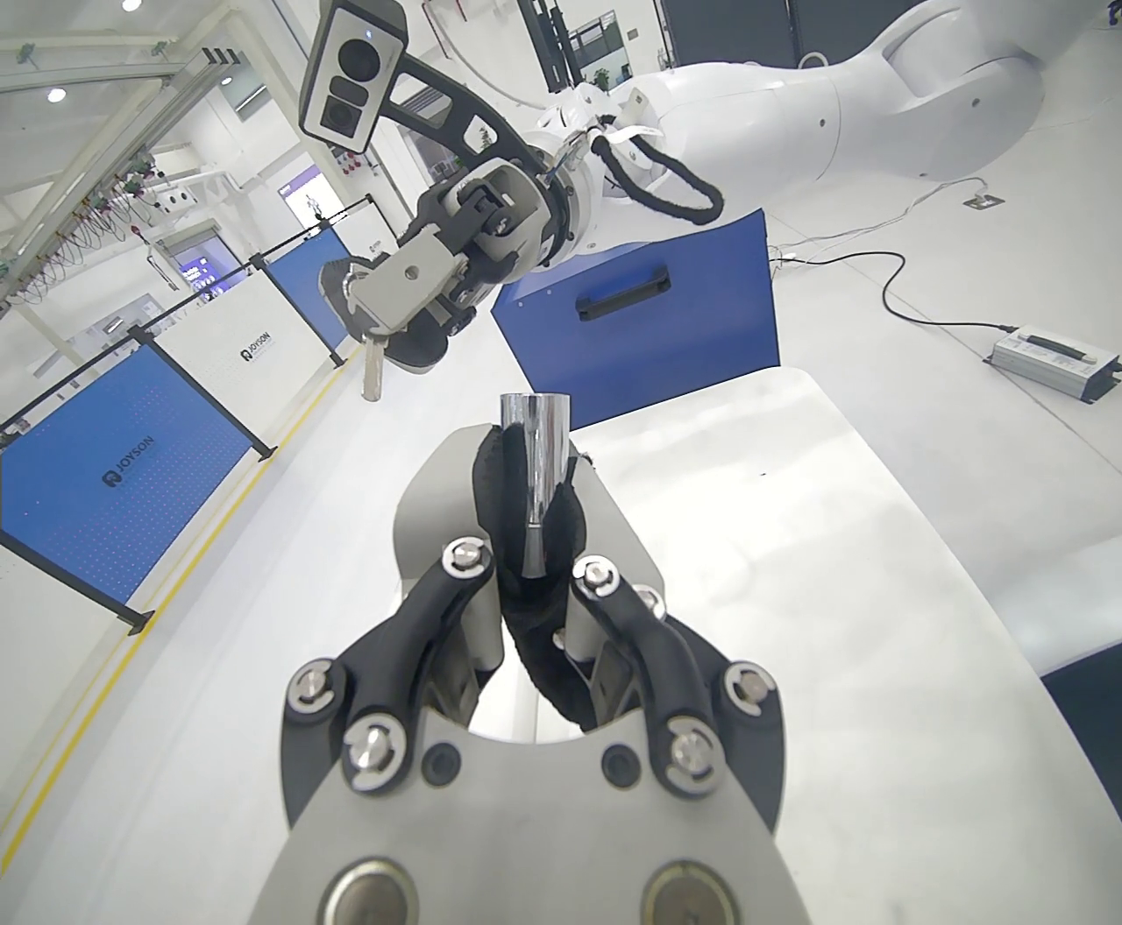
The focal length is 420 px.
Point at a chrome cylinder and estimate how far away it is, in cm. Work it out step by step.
Position in the image: (536, 438)
Opposite edges: (535, 393), (535, 577)
Span in pixels = 577 - 393 = 184 px
True span ≈ 5.1 cm
Distance from the camera = focal length * true span / span in pixels = 420 * 5.1 / 184 = 11.6 cm
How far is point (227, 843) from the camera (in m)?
1.08
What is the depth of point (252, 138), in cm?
459.5
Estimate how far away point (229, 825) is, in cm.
111.2
